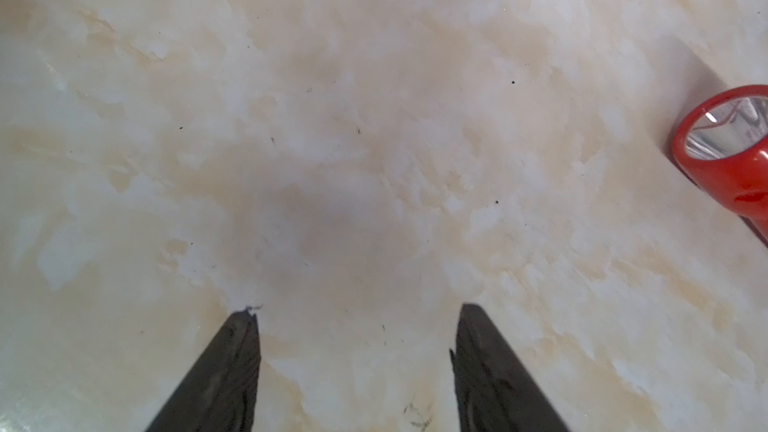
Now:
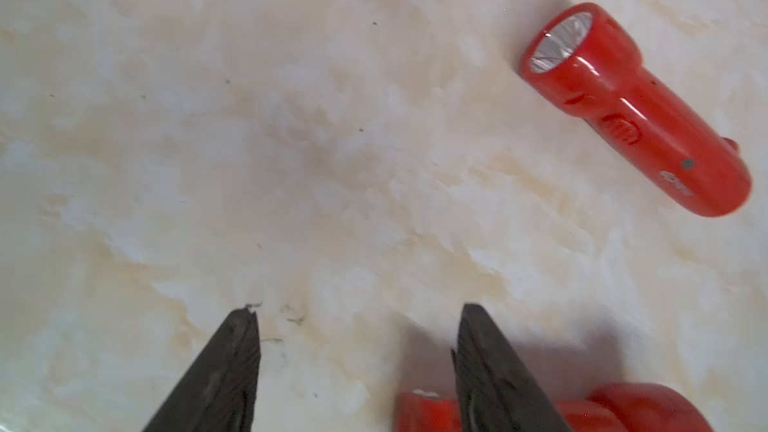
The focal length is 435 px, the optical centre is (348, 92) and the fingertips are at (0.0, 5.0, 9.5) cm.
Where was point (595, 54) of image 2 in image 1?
out of view
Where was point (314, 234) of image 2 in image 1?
[443, 320]
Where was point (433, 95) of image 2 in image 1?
[574, 170]
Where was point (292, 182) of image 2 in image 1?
[421, 255]
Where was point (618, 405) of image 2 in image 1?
out of view
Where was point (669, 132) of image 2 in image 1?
out of view
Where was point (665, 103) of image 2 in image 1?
out of view
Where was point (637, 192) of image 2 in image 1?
out of view
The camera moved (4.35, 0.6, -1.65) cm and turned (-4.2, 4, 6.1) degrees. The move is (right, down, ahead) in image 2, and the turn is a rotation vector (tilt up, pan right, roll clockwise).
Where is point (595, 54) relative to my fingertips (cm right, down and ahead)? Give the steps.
Same point in image 1: out of view, so can't triangulate
Estimated depth ≈ 18.7 cm
Right of the camera = (x − centre x) × depth ÷ focal length = (595 − 348) × 18.7 ÷ 435 = 10.6 cm
Down from the camera = (y − centre y) × depth ÷ focal length = (54 − 92) × 18.7 ÷ 435 = -1.6 cm
Offset = (right, down, depth) − fingertips = (10.6, -1.6, 18.7) − (0.0, 5.0, 9.5) = (10.6, -6.6, 9.2) cm
Between the fingers? no
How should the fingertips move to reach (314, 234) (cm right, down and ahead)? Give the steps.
Same point in image 1: (443, 320)
Lens distortion: small
Without the rotation = (443, 320) rotated by (4.2, -4, -6.1) degrees = (430, 269)
Parallax in x = 430 − 314 = 116 px
Pixels from centre = 430 − 348 = 82 px
Depth = (focal length × move right − pixels from centre × move ahead) ÷ parallax = (435 × 4.35 − 82 × (-1.65)) ÷ 116 = (1892.25 − (-135.3)) ÷ 116 = 2027.55 ÷ 116 = 17.5 cm
Right of the camera ≈ -1.4 cm
Down from the camera ≈ 5.3 cm
Offset = (right, down, depth) − fingertips = (-1.4, 5.3, 17.5) − (0.0, 5.0, 9.5) = (-1.4, 0.3, 8.0) cm
Between the fingers? no
